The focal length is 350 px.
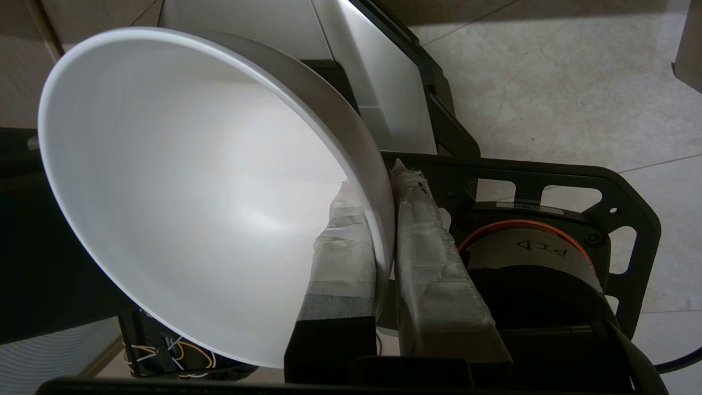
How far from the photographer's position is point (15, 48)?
2.728 ft

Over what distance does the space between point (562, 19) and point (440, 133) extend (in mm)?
278

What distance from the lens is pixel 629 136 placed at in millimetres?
575

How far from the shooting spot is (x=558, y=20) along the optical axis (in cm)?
52.8

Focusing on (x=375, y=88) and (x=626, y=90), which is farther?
(x=626, y=90)

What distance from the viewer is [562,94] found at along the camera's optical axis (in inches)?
22.76

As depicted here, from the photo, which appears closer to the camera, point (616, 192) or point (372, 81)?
point (616, 192)

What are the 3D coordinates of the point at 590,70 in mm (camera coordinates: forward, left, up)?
(547, -370, 202)

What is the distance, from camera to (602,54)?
1.740ft

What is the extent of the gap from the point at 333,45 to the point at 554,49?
364 millimetres

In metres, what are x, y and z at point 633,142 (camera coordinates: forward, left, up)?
(0.578, -0.463, 0.094)

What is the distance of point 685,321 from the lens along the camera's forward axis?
0.709 meters

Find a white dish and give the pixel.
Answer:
(192,192)

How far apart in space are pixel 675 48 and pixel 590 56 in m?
0.101

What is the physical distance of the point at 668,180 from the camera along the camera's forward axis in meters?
0.589

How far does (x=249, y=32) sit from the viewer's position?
0.454 metres

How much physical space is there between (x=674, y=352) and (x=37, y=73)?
1637mm

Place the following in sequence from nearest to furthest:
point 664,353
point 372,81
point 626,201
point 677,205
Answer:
point 626,201
point 372,81
point 677,205
point 664,353
